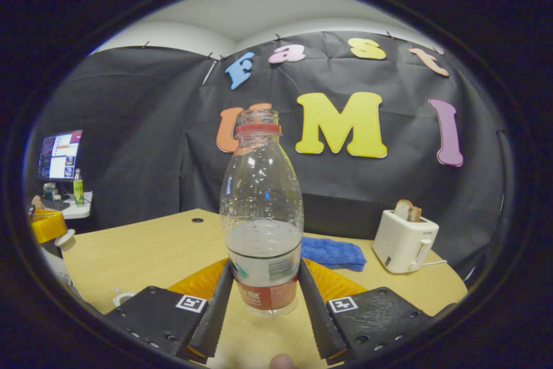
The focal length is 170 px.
To fit around the bottle at (261, 205), the fingers should spread 5.8 centimeters.
